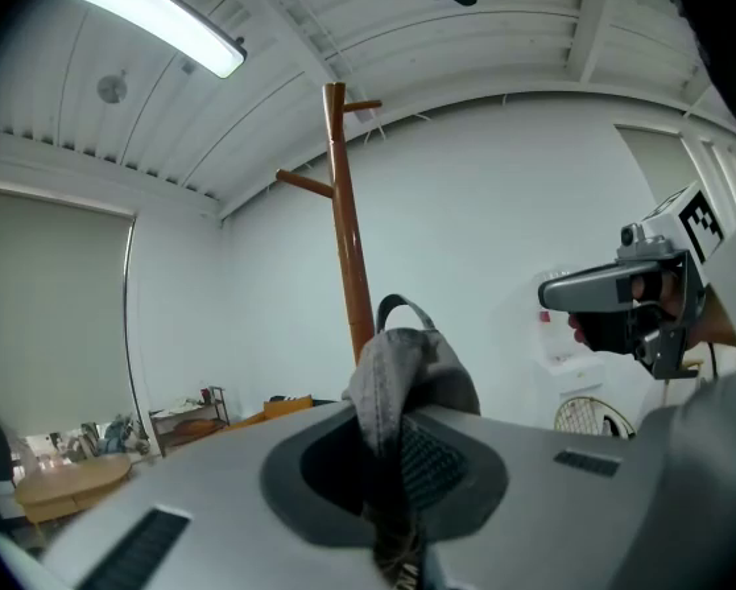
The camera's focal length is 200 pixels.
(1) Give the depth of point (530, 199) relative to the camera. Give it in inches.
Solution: about 35.9 inches
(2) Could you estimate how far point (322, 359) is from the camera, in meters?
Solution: about 1.343 meters
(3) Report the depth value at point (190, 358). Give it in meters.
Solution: about 1.341 meters
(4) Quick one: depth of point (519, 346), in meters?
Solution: about 0.905 meters
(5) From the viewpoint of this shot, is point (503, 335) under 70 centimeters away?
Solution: no
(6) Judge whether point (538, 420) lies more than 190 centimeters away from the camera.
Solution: no
